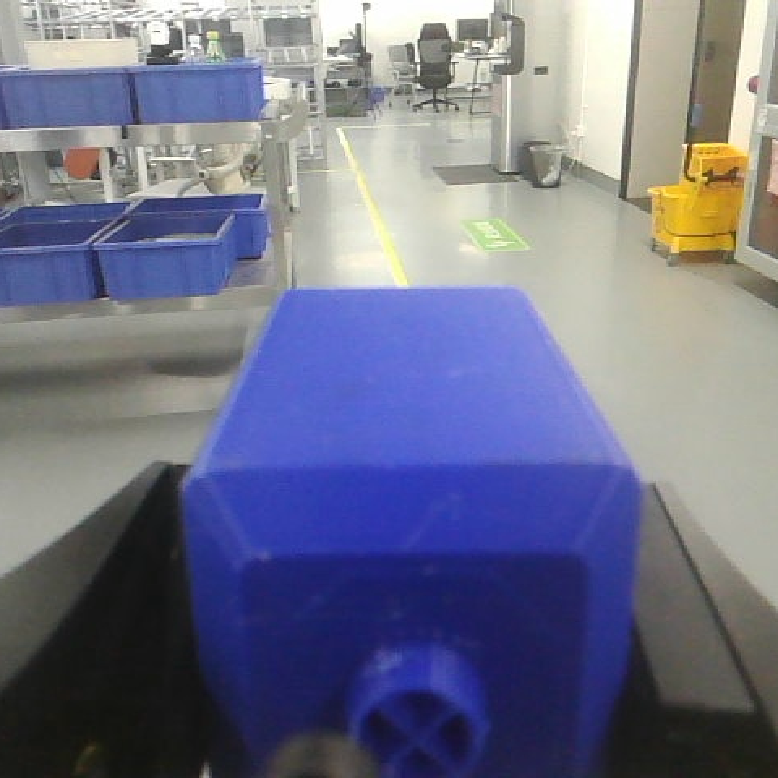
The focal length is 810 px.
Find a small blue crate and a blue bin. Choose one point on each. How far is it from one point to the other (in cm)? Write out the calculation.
Small blue crate: pixel (164, 255), depth ≈ 227.7 cm
Blue bin: pixel (412, 490), depth ≈ 7.7 cm
Offset in the image plane ≈ 71.3 cm
Depth offset = 227.7 - 7.7 = 220.0 cm
Straight-line distance = sqrt(offset in the image plane^2 + depth offset^2) = sqrt(71.3^2 + 220.0^2) = 231.3 cm
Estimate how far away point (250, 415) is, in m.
0.09
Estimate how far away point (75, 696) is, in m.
0.07
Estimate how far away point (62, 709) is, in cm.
7.3
